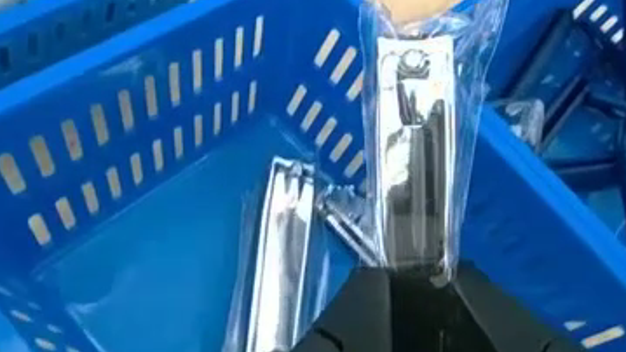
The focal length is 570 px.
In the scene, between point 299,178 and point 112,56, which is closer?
point 112,56

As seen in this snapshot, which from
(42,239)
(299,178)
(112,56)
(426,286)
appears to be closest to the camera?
(426,286)

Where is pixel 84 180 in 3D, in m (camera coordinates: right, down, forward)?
(-0.055, 0.001, 0.144)

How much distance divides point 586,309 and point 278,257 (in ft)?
0.28

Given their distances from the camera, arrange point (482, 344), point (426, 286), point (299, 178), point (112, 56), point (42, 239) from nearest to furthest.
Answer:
point (482, 344), point (426, 286), point (112, 56), point (42, 239), point (299, 178)

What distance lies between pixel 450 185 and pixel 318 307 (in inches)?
3.12

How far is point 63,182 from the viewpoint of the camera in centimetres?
13.8

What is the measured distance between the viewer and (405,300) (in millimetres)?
85

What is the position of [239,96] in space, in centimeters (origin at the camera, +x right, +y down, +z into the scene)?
(-2.1, -2.3, 17.0)

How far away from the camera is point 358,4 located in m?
0.15

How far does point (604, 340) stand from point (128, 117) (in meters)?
0.14

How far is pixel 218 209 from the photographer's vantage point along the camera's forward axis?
0.569 ft

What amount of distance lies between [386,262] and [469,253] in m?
0.08

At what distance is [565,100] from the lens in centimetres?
22.6

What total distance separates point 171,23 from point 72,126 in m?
0.03

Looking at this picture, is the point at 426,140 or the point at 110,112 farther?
the point at 110,112

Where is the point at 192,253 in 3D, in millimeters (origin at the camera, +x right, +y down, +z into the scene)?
(-34, 22, 165)

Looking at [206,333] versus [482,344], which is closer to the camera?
[482,344]

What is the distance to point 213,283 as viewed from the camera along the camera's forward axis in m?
0.16

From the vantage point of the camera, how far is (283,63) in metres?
0.17

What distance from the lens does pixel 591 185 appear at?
0.21m

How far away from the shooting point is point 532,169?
140 mm

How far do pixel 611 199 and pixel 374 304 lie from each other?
17.5 cm
